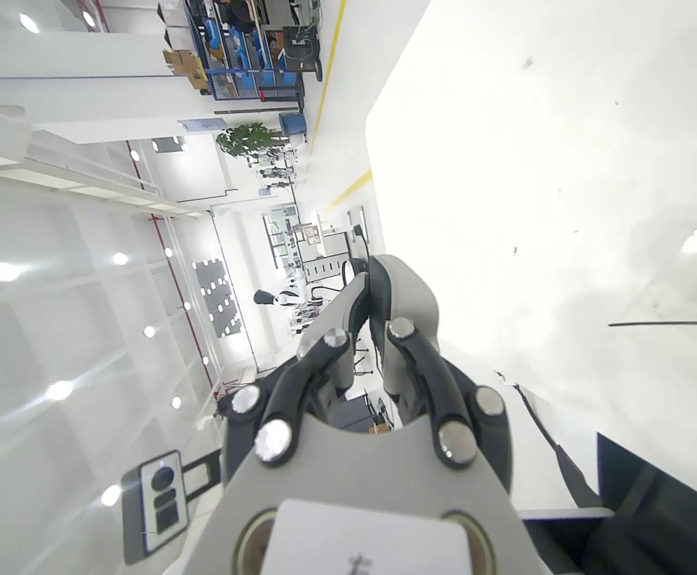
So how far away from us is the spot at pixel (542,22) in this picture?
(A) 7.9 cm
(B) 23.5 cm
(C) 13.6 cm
(B) 23.5 cm
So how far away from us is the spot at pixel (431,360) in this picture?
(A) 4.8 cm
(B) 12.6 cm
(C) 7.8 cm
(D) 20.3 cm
(C) 7.8 cm
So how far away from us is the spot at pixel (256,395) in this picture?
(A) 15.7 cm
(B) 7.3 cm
(B) 7.3 cm
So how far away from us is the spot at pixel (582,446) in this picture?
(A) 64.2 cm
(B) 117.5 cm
(A) 64.2 cm
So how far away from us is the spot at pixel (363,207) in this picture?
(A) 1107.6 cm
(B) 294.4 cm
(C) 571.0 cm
(B) 294.4 cm
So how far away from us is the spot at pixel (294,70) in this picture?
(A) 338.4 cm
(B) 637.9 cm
(A) 338.4 cm
